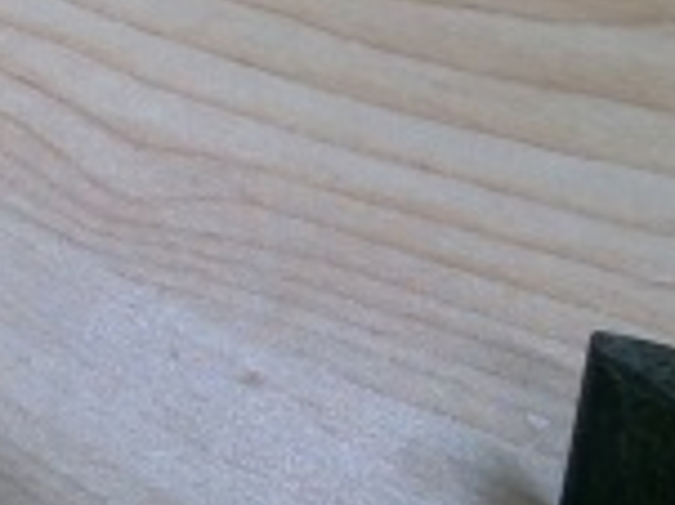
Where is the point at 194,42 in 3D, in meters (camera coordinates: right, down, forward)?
(-0.020, -0.029, 0.139)

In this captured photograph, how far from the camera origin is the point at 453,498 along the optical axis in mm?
108

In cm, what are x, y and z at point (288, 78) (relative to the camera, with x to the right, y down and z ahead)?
(-0.7, -2.4, 13.8)

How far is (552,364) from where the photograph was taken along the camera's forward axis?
0.394 feet

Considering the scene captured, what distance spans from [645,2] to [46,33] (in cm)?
8.7

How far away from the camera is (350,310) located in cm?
11.9

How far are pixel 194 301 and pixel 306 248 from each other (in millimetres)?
16

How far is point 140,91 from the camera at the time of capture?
0.13 metres

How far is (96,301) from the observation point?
0.11 meters

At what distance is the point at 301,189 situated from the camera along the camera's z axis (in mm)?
128

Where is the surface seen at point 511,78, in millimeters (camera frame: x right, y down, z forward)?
(23, -24, 145)

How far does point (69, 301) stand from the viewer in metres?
0.11

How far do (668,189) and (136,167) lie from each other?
0.227 feet

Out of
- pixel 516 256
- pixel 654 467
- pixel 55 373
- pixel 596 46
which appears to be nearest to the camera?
pixel 654 467

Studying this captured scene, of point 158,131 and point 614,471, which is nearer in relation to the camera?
point 614,471

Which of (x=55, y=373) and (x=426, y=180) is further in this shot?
(x=426, y=180)

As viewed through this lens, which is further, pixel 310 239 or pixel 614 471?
pixel 310 239

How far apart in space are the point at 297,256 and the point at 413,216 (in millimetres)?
16

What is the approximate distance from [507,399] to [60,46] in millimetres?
76

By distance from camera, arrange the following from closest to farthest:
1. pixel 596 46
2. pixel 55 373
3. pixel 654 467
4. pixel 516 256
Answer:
1. pixel 654 467
2. pixel 55 373
3. pixel 516 256
4. pixel 596 46

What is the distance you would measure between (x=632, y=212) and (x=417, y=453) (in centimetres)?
4.6

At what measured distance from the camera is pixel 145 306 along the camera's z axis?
4.50 inches

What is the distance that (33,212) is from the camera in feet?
0.39
